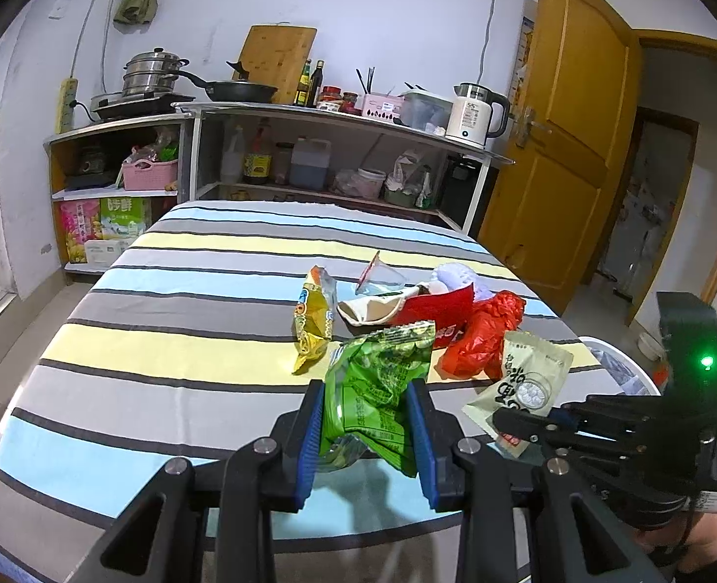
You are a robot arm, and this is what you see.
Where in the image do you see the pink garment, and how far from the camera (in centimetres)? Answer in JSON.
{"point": null, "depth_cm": null}
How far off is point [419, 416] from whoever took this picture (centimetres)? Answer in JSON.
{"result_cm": 9.1}
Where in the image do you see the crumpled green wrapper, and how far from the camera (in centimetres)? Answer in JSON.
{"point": [376, 378], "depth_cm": 11.4}
